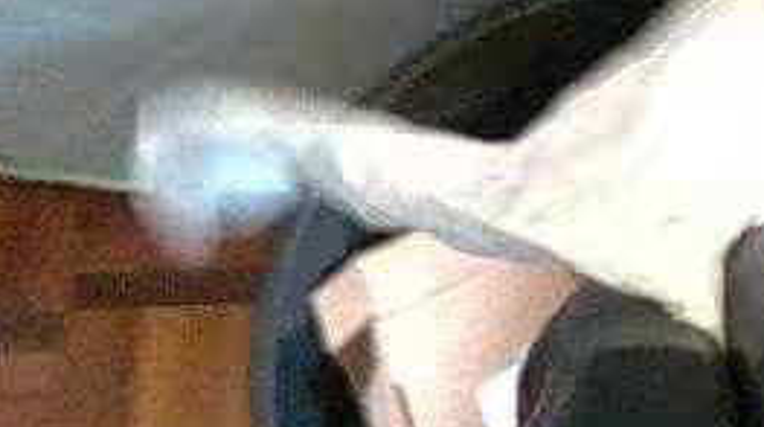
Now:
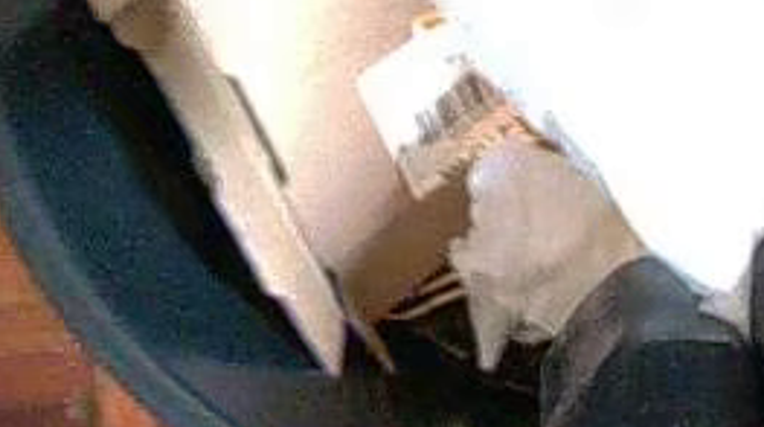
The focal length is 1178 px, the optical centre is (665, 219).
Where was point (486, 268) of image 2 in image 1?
out of view
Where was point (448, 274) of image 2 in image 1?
out of view
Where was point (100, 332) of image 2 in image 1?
out of view
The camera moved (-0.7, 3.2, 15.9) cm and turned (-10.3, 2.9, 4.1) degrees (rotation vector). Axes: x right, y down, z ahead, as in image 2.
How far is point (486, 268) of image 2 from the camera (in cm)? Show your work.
Same point in image 1: out of view, so can't triangulate
Estimated depth: about 41.1 cm
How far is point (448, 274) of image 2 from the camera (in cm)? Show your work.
Same point in image 1: out of view, so can't triangulate
Estimated depth: about 41.9 cm
